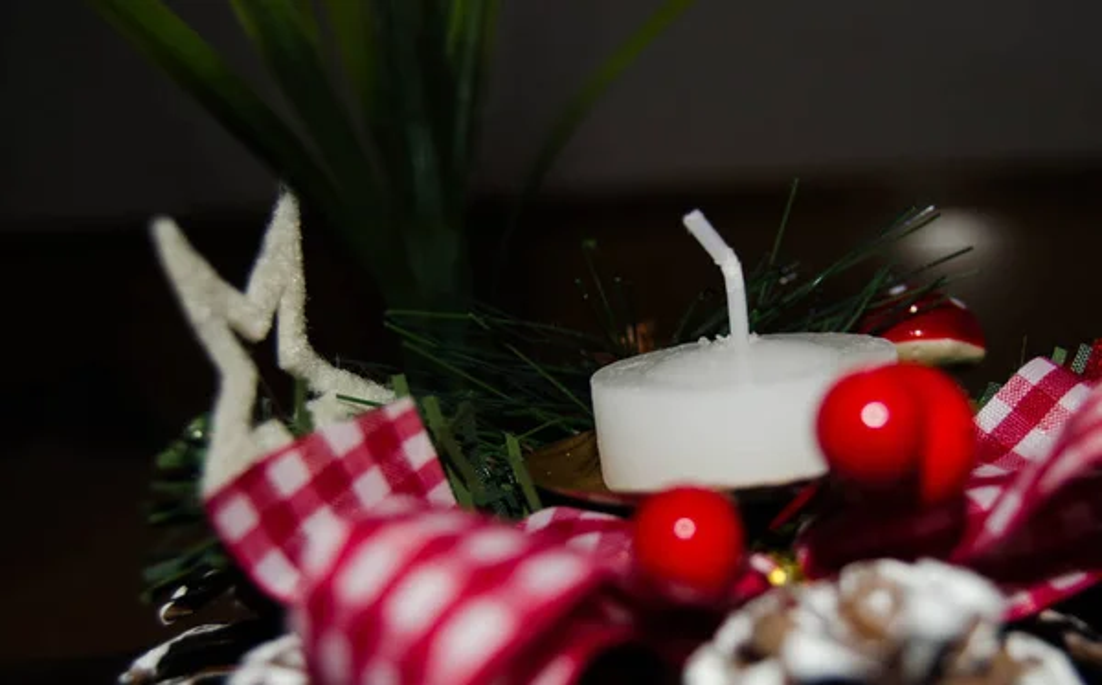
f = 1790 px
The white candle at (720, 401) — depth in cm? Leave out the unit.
22.4
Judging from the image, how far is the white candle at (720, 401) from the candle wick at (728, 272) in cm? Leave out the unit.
2.2
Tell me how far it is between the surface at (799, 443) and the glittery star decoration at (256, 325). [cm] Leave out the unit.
7.0
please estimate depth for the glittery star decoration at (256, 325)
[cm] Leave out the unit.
22.4
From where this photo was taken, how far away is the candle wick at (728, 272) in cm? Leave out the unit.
23.8
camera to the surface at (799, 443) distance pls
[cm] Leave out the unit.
22.6
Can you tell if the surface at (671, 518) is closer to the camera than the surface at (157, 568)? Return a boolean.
True
